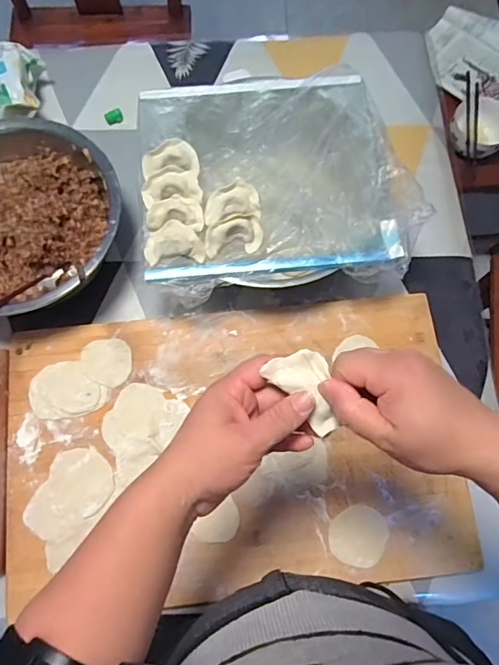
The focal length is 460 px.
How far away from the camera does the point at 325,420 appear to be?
32.4cm

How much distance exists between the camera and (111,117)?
0.723 meters

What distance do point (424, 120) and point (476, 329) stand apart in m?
0.351

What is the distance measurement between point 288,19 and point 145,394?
1.782 m

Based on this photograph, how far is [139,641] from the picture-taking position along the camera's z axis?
26.6 cm

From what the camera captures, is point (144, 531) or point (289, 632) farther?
point (289, 632)

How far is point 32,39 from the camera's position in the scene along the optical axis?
119.3 centimetres

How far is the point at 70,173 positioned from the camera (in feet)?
2.130

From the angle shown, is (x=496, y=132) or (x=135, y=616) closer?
(x=135, y=616)

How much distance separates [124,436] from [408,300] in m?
0.414

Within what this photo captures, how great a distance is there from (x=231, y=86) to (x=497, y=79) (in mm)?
849

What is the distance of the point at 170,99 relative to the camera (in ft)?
2.022

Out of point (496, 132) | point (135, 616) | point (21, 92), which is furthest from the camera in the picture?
point (496, 132)

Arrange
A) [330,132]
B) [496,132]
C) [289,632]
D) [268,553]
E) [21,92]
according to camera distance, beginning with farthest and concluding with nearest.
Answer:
[496,132], [21,92], [330,132], [268,553], [289,632]

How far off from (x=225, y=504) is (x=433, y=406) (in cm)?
33.6

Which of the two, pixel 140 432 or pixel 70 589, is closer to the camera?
pixel 70 589

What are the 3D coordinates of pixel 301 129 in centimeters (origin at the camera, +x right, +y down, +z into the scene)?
(6.7, -26.0, 61.0)

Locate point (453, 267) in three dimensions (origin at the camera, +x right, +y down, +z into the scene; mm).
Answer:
(285, -90, 654)

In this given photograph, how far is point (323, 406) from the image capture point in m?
0.323

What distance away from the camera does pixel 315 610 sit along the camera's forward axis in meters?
0.344

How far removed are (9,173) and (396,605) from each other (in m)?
0.692

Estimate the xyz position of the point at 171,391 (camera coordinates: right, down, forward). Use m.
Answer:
(-0.100, 0.076, 0.584)

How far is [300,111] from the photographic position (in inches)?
24.45
